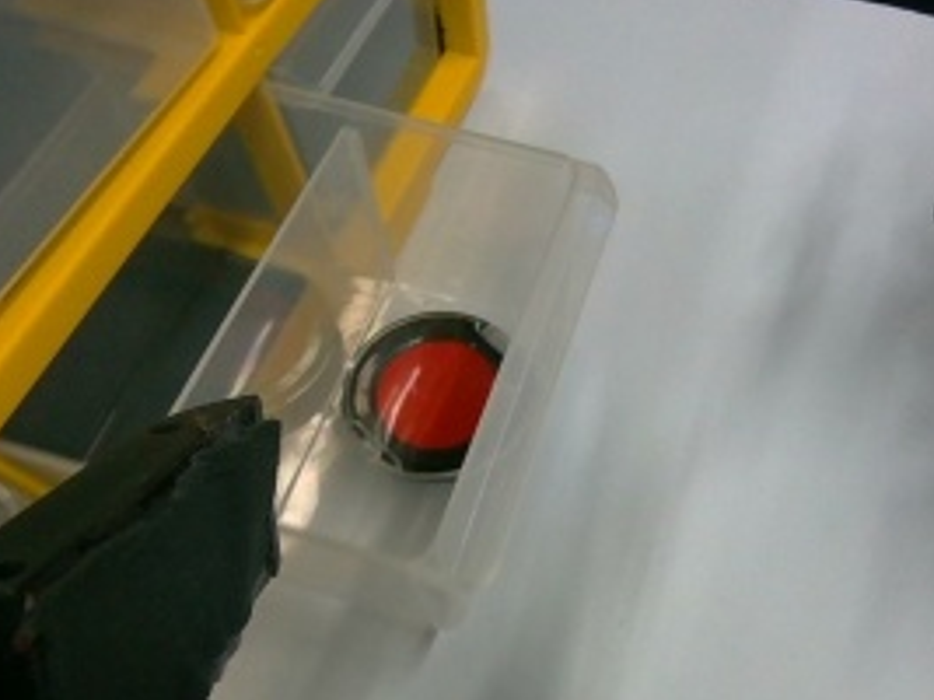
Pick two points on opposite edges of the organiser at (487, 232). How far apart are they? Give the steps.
Real size ≈ 8.2 cm
Edges: (236, 312), (544, 406)
Apparent size = sqrt((544 - 236)^2 + (406 - 312)^2) = 322 px
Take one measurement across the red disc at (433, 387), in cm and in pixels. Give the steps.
Real size ≈ 3.8 cm
Edges: (411, 446), (451, 341)
Apparent size = sqrt((451 - 411)^2 + (446 - 341)^2) = 112 px
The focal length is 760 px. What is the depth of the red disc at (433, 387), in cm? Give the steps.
Distance from the camera = focal length * real size / apparent size = 760 * 3.8 / 112 = 25.8 cm
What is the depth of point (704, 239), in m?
0.324
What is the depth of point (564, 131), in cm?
35.0
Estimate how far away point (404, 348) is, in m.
0.257
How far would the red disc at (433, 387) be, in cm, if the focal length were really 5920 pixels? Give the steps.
Distance from the camera = focal length * real size / apparent size = 5920 * 3.8 / 112 = 200.9 cm
